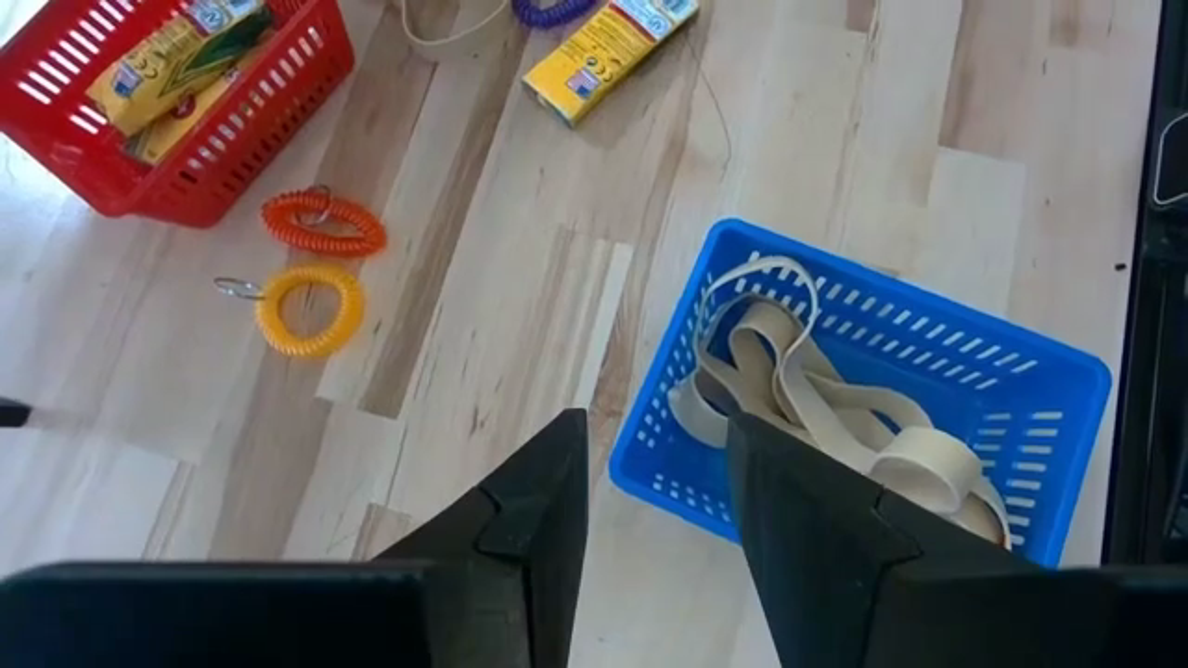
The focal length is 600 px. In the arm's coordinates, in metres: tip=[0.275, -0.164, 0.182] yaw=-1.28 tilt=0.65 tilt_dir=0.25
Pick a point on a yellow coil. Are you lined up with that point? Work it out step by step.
Yellow coil: at (323, 275)
Where the gripper would land, going straight down: (616, 483)
Error right in the picture ≈ -0.144 m
Error up in the picture ≈ 0.106 m
Picture right, in the arm's axes = (cos(yaw), sin(yaw)) = (cos(-1.28), sin(-1.28)) = (0.287, -0.958)
Picture up, in the arm's axes = (-sin(yaw), cos(yaw)) = (0.958, 0.287)
Move = error right × picture right + error up × picture up = -0.144 × (0.287, -0.958) + 0.106 × (0.958, 0.287) = (0.060, 0.168) m
New position = tip + move = (0.275, -0.164) + (0.060, 0.168) = (0.335, 0.004) m
Length of the move = √(0.060² + 0.168²) = 0.178 m
Lined up (within 0.02 m)? 0.178 ≥ 0.02, so no
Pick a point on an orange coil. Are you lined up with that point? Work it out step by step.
Orange coil: at (310, 203)
Where the gripper would land, going straight down: (616, 483)
Error right in the picture ≈ -0.154 m
Error up in the picture ≈ 0.144 m
Picture right, in the arm's axes = (cos(yaw), sin(yaw)) = (cos(-1.28), sin(-1.28)) = (0.287, -0.958)
Picture up, in the arm's axes = (-sin(yaw), cos(yaw)) = (0.958, 0.287)
Move = error right × picture right + error up × picture up = -0.154 × (0.287, -0.958) + 0.144 × (0.958, 0.287) = (0.094, 0.189) m
New position = tip + move = (0.275, -0.164) + (0.094, 0.189) = (0.369, 0.025) m
Length of the move = √(0.094² + 0.189²) = 0.211 m
Lined up (within 0.02 m)? 0.211 ≥ 0.02, so no
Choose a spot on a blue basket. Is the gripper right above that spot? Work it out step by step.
Blue basket: at (1008, 388)
Where the gripper would land, going straight down: (616, 483)
Error right in the picture ≈ 0.164 m
Error up in the picture ≈ 0.039 m
Picture right, in the arm's axes = (cos(yaw), sin(yaw)) = (cos(-1.28), sin(-1.28)) = (0.287, -0.958)
Picture up, in the arm's axes = (-sin(yaw), cos(yaw)) = (0.958, 0.287)
Move = error right × picture right + error up × picture up = 0.164 × (0.287, -0.958) + 0.039 × (0.958, 0.287) = (0.084, -0.146) m
New position = tip + move = (0.275, -0.164) + (0.084, -0.146) = (0.359, -0.310) m
Length of the move = √(0.084² + (-0.146)²) = 0.168 m
Lined up (within 0.02 m)? 0.168 ≥ 0.02, so no
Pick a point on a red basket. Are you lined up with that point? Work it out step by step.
Red basket: at (182, 192)
Where the gripper would land, going straight down: (616, 483)
Error right in the picture ≈ -0.205 m
Error up in the picture ≈ 0.137 m
Picture right, in the arm's axes = (cos(yaw), sin(yaw)) = (cos(-1.28), sin(-1.28)) = (0.287, -0.958)
Picture up, in the arm's axes = (-sin(yaw), cos(yaw)) = (0.958, 0.287)
Move = error right × picture right + error up × picture up = -0.205 × (0.287, -0.958) + 0.137 × (0.958, 0.287) = (0.072, 0.236) m
New position = tip + move = (0.275, -0.164) + (0.072, 0.236) = (0.347, 0.072) m
Length of the move = √(0.072² + 0.236²) = 0.247 m
Lined up (within 0.02 m)? 0.247 ≥ 0.02, so no
